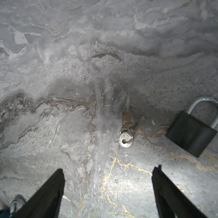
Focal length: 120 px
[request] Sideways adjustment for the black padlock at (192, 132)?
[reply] 0.076 m to the right
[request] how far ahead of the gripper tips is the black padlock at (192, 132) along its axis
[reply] About 0.025 m
